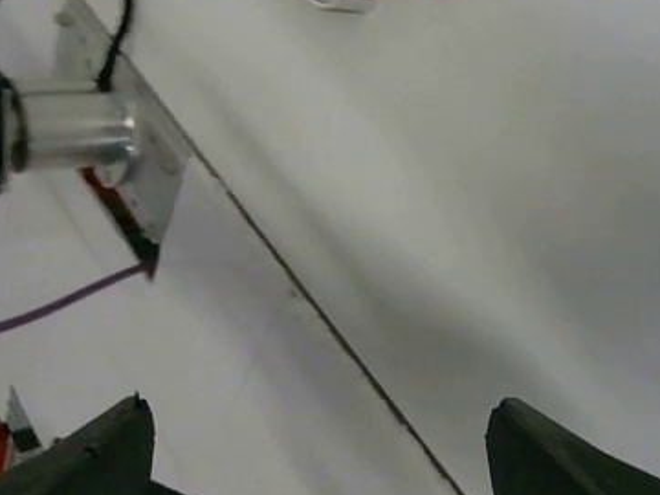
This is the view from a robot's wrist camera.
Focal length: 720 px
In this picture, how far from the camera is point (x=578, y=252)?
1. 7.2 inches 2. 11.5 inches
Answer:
2
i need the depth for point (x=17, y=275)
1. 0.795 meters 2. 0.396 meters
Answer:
1
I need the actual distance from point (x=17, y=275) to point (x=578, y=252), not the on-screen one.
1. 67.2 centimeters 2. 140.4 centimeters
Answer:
1
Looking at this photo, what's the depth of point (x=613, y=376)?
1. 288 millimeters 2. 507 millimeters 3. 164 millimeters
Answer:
1
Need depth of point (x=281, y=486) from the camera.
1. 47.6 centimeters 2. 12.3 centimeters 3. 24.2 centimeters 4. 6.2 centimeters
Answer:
1
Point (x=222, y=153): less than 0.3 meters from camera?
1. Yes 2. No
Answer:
2
